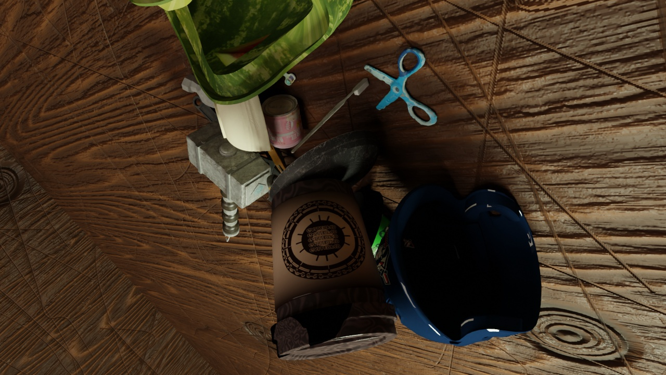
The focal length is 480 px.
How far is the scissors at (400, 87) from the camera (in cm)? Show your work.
Edge pixels: (405, 49), (428, 126)
True size across the line of sight: about 11.8 cm
Size in the image = sqrt((428 - 405)^2 + (126 - 49)^2) = 80 px
Distance = focal length * true size / size in the image = 480 * 11.8 / 80 = 70.8 cm
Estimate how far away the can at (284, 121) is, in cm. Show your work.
Edge pixels: (277, 94), (290, 148)
True size across the line of sight: about 10.0 cm
Size in the image = sqrt((290 - 277)^2 + (148 - 94)^2) = 56 px
Distance = focal length * true size / size in the image = 480 * 10.0 / 56 = 85.7 cm
